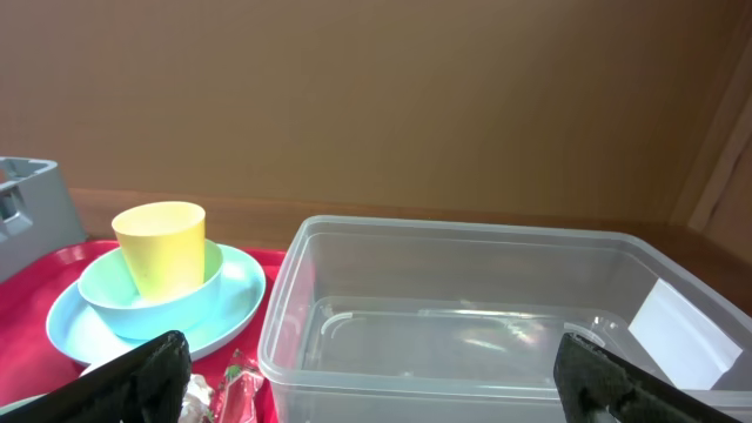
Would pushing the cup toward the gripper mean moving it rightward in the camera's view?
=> Yes.
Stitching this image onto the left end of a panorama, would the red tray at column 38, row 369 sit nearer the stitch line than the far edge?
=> No.
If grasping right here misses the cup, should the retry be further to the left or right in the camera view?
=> Left.
